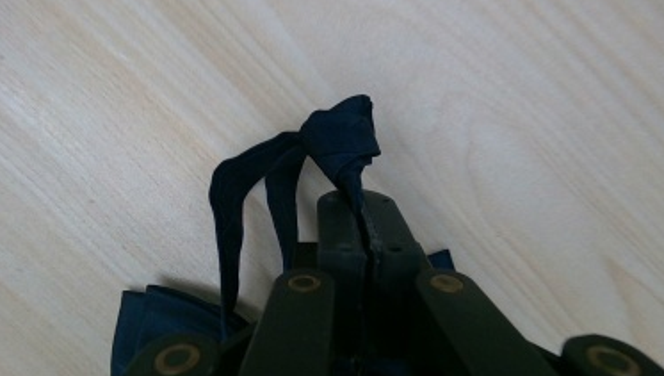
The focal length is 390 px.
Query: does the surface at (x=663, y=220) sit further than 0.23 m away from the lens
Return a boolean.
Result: false
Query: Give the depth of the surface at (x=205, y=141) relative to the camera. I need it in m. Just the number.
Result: 0.127
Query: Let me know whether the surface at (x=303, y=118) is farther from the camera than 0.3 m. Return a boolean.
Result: false
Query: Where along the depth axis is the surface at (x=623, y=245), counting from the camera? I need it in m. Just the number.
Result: 0.140
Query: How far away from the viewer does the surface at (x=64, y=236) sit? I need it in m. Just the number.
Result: 0.124
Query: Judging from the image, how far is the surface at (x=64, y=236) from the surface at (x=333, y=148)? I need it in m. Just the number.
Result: 0.097
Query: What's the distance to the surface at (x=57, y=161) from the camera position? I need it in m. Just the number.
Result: 0.123
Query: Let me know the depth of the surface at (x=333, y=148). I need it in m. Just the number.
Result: 0.095
